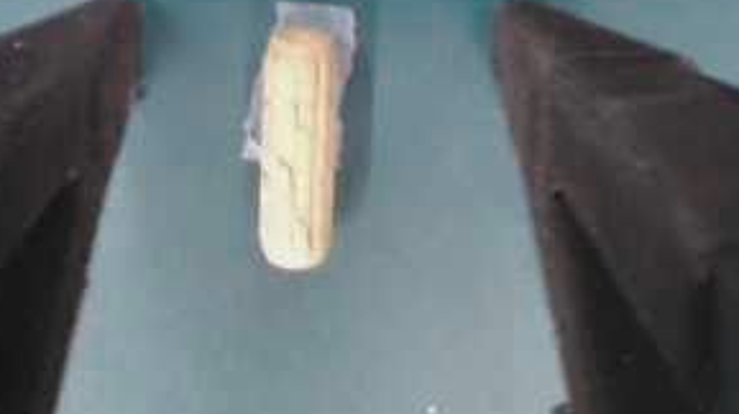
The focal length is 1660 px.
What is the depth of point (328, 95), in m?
0.183
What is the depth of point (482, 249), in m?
0.195
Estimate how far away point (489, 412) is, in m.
0.201
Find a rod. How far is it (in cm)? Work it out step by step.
Location: (303, 144)
Endpoints: (279, 268), (311, 4)
Size in pixels = √((311 − 279)² + (268 − 4)²) = 266 px
Physical size ≈ 3.0 cm
Distance = focal length × physical size ÷ size in pixels = 1660 × 3.0 ÷ 266 = 18.7 cm
